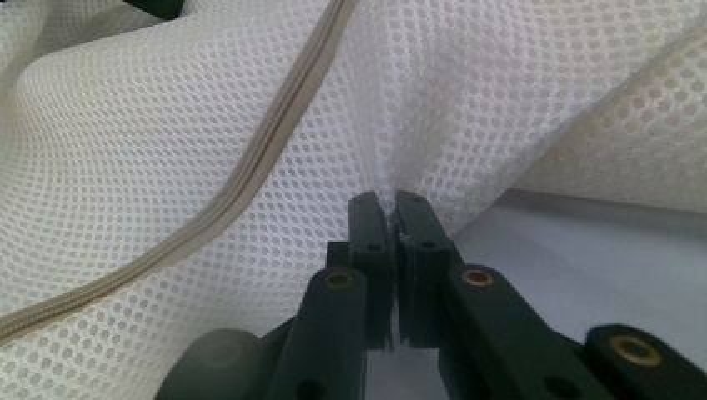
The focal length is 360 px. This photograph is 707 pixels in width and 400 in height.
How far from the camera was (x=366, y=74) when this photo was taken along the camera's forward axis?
0.371ft

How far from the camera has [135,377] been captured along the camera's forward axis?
0.113 metres

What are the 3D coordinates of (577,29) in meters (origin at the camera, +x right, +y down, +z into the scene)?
(0.061, -0.046, 0.097)

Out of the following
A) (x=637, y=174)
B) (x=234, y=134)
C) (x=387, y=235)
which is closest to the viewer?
(x=387, y=235)

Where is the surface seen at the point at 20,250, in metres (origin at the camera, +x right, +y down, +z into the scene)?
(-0.148, 0.023, 0.160)

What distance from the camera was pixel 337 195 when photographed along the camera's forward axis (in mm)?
123

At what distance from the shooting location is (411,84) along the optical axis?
4.00 inches

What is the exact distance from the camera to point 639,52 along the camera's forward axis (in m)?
0.092

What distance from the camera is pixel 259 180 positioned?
0.138 m

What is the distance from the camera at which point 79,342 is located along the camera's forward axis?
0.110m

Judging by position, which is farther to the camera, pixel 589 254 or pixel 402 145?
pixel 589 254

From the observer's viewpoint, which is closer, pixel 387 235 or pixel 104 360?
pixel 387 235

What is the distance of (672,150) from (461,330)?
0.282 ft

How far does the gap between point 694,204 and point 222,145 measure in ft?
0.552

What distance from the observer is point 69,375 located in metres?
0.106

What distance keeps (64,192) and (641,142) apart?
226mm

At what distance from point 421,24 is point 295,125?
0.056m

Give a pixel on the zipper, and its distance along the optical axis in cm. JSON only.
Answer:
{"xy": [250, 170], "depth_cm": 14.1}
